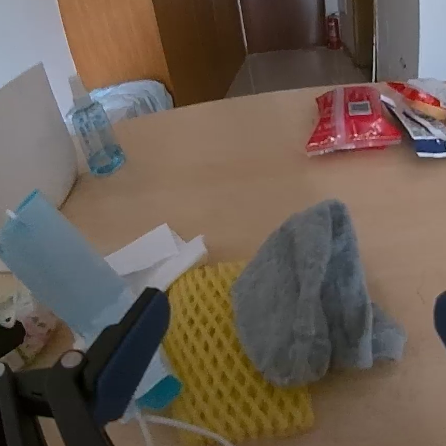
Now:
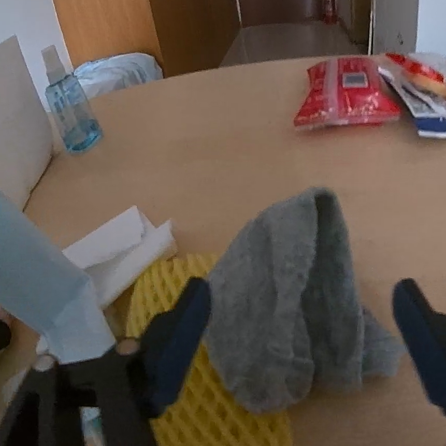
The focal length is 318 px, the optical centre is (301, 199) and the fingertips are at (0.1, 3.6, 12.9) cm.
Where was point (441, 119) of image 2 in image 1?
[438, 141]
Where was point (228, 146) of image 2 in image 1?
[247, 169]
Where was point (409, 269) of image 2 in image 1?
[412, 268]
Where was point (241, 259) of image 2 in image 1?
[268, 262]
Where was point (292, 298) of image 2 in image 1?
[313, 287]
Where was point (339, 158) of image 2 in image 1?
[348, 178]
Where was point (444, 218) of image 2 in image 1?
[442, 226]
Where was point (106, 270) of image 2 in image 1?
[143, 277]
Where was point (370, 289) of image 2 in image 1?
[378, 286]
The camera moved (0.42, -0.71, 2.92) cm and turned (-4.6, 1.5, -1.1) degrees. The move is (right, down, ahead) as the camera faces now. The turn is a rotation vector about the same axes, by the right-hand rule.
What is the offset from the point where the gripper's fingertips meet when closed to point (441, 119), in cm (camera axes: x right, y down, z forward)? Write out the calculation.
In image 1: (438, 141)
Lens distortion: too large to triangulate
Estimated depth ≈ 24.3 cm
Right of the camera ≈ 11.8 cm
Down from the camera ≈ -6.8 cm
Offset = (right, down, depth) − fingertips = (11.8, -6.8, 24.3) − (0.1, 3.6, 12.9) = (11.7, -10.4, 11.4) cm
Would closing now pinch that exact spot? no
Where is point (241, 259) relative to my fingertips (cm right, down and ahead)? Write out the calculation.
In image 1: (268, 262)
Lens distortion: small
Corrected for the turn = (268, 262) rotated by (4.6, -1.5, 1.1) degrees = (259, 235)
Shift in y = 235 − 259 = -24 px
Pixels from centre = 235 − 199 = 36 px
Depth = (focal length × move down − pixels from centre × move ahead) ÷ shift = (318 × (-0.71) − 36 × 2.92) ÷ (-24) = (-225.78 − 105.12) ÷ (-24) = -330.9 ÷ (-24) = 13.8 cm
Right of the camera = (x − centre x) × depth ÷ focal length = (241 − 301) × 13.8 ÷ 318 = -2.6 cm
Down from the camera = (y − centre y) × depth ÷ focal length = (259 − 199) × 13.8 ÷ 318 = 2.6 cm
Offset = (right, down, depth) − fingertips = (-2.6, 2.6, 13.8) − (0.1, 3.6, 12.9) = (-2.7, -1.0, 0.9) cm
Would closing now pinch that exact spot? maybe
